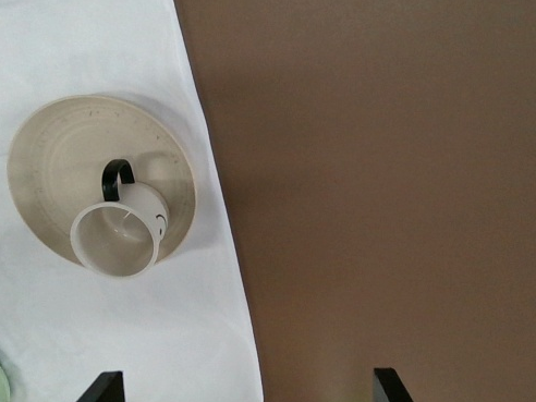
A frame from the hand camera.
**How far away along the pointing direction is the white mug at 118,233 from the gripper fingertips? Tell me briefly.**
Approx. 39.2 centimetres.

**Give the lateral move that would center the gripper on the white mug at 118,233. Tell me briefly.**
For the white mug at 118,233: 19.4 centimetres to the left.

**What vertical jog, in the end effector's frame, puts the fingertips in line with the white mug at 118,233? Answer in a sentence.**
Go 0.2 centimetres up.

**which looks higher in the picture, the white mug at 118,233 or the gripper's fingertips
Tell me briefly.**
The white mug at 118,233 is higher in the picture.

